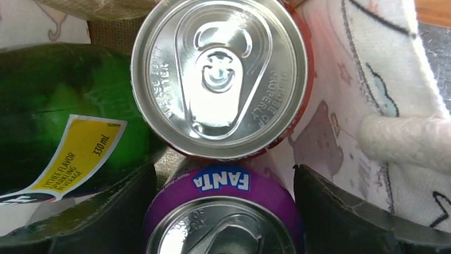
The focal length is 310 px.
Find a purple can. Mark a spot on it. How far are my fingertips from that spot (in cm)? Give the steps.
Where the fingertips would meet: at (224, 175), depth ≈ 14.9 cm
Purple can: at (225, 238), depth ≈ 10.4 cm
Forward = object depth - fingertip depth = 10.4 - 14.9 = -4.5 cm
Right of the fingertips ≈ 0.1 cm
Down from the fingertips ≈ 1.6 cm
Distance = sqrt(forward^2 + right^2 + down^2) = sqrt((-4.5)^2 + 0.1^2 + 1.6^2) = 4.8 cm
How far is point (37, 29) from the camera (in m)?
0.14
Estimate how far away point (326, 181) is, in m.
0.12
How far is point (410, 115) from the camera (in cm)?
6.0
